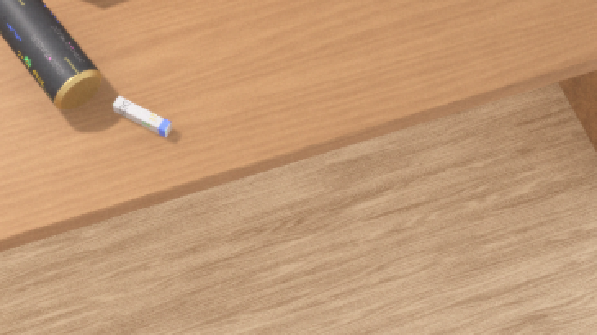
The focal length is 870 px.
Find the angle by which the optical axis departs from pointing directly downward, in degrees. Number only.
22
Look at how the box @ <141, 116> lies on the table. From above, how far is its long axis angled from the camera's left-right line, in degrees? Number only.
27
